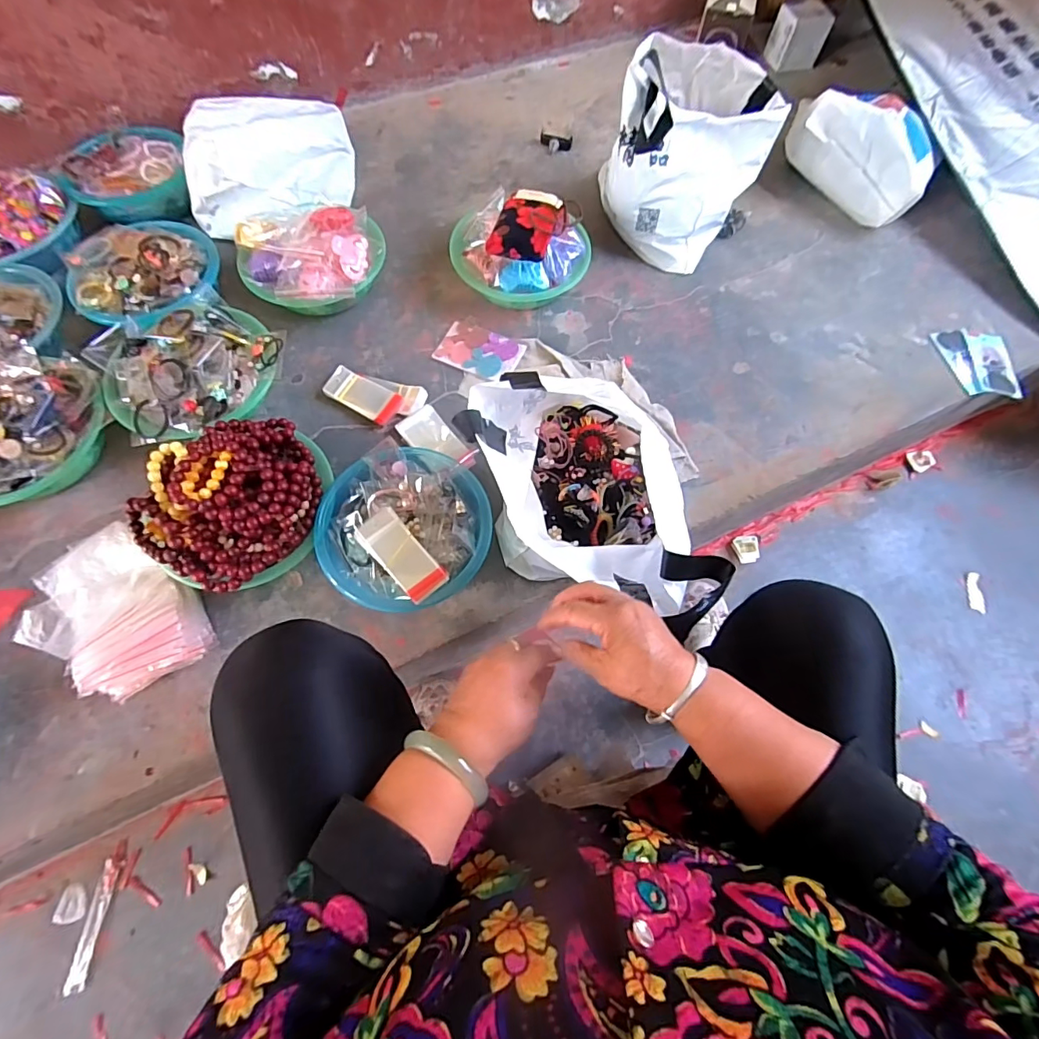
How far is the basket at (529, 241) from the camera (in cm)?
85.7
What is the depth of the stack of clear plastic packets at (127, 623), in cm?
63.5
